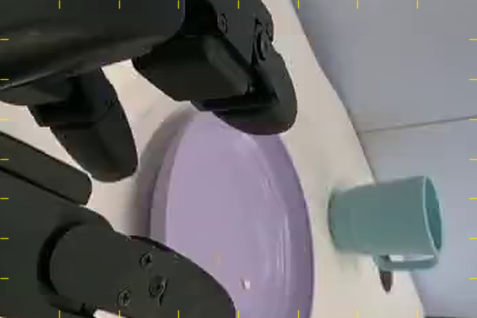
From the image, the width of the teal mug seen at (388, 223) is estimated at eleven centimetres.
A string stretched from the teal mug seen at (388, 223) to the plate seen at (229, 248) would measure twenty-one centimetres.
